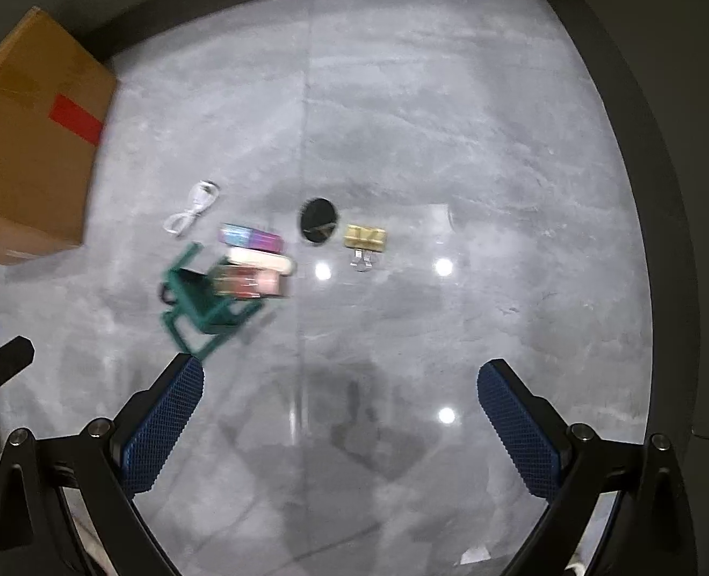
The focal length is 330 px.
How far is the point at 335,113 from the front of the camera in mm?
320

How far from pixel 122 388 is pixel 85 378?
60mm

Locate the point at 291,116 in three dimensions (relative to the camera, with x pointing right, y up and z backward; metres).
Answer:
(-0.069, 0.191, -0.329)

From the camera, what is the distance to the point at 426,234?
30.1cm

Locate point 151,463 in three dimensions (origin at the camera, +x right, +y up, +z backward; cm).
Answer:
(-5.3, -4.9, -6.7)

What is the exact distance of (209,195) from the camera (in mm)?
295

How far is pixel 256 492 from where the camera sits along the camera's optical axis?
24.2 centimetres

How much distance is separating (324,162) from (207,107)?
0.167 meters

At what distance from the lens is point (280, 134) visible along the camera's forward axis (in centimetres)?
32.2

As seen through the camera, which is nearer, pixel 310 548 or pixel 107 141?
pixel 310 548

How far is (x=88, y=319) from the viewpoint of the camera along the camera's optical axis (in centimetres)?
28.9

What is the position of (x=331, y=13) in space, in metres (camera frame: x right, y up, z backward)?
(-0.026, 0.371, -0.333)

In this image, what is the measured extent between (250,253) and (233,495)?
0.224m

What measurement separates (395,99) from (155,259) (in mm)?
301

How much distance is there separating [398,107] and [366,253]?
16.3cm

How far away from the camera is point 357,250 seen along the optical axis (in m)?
0.297

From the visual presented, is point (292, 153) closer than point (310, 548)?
No

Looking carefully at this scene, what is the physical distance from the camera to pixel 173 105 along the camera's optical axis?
318 mm

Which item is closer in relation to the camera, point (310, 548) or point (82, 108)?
point (310, 548)

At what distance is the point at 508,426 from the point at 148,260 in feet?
1.084

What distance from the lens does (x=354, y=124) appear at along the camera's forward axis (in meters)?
0.316
